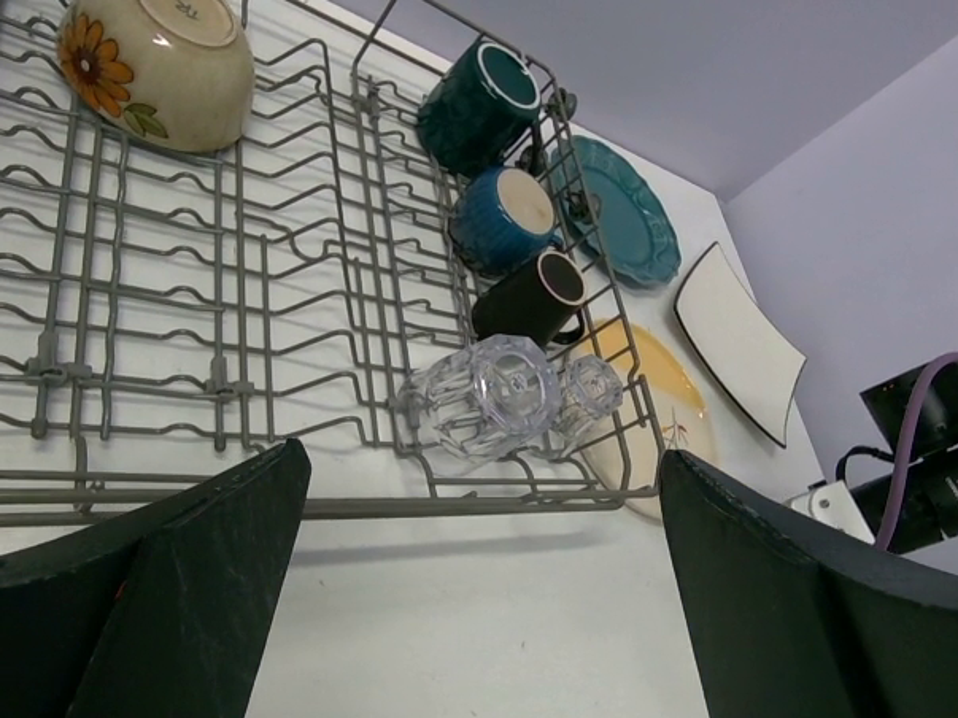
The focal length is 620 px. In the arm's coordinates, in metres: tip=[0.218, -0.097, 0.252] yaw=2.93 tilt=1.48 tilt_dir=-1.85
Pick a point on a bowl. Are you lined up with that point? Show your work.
Bowl: pixel (164, 67)
Spot straight below the gripper: (203, 625)
Gap right in the picture ≈ -0.119 m
Gap up in the picture ≈ 0.286 m
Picture right, in the arm's axes = (cos(yaw), sin(yaw)) = (cos(2.93), sin(2.93)) = (-0.978, 0.210)
Picture up, in the arm's axes = (-sin(yaw), cos(yaw)) = (-0.210, -0.978)
Move = gap right × picture right + gap up × picture up = -0.119 × (-0.978, 0.210) + 0.286 × (-0.210, -0.978) = (0.056, -0.305) m
New position = tip + move = (0.218, -0.097) + (0.056, -0.305) = (0.274, -0.402) m
Distance to move = √(0.056² + (-0.305)²) = 0.310 m
Lined up (within 0.02 m)? 0.310 ≥ 0.02, so no
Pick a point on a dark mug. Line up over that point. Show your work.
Dark mug: pixel (534, 301)
Spot straight below the gripper: (203, 625)
Gap right in the picture ≈ 0.155 m
Gap up in the picture ≈ 0.242 m
Picture right, in the arm's axes = (cos(yaw), sin(yaw)) = (cos(2.93), sin(2.93)) = (-0.978, 0.210)
Picture up, in the arm's axes = (-sin(yaw), cos(yaw)) = (-0.210, -0.978)
Move = gap right × picture right + gap up × picture up = 0.155 × (-0.978, 0.210) + 0.242 × (-0.210, -0.978) = (-0.202, -0.204) m
New position = tip + move = (0.218, -0.097) + (-0.202, -0.204) = (0.016, -0.301) m
Distance to move = √((-0.202)² + (-0.204)²) = 0.287 m
Lined up to begin with (within 0.02 m)? 0.287 ≥ 0.02, so no
